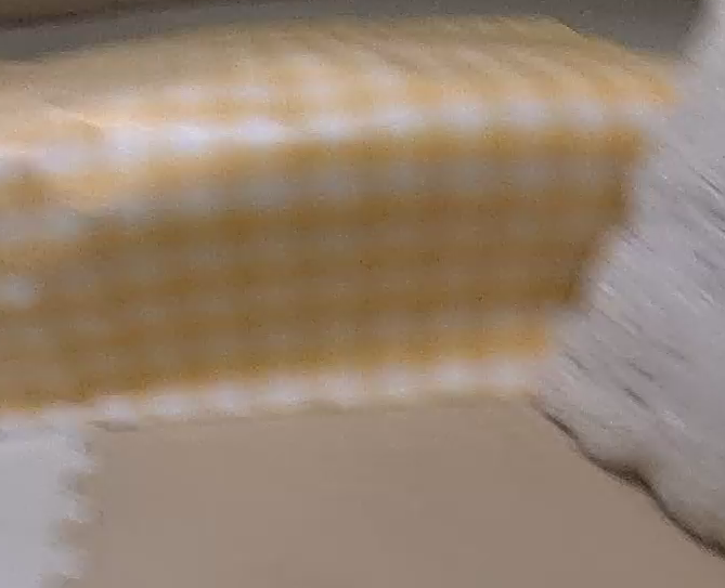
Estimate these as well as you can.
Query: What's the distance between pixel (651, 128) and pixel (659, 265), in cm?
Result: About 9.4 cm
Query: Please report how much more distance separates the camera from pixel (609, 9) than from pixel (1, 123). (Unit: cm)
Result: About 101.9 cm
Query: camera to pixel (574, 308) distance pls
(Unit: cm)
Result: About 56.4 cm
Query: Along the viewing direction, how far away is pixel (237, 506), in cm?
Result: About 46.5 cm
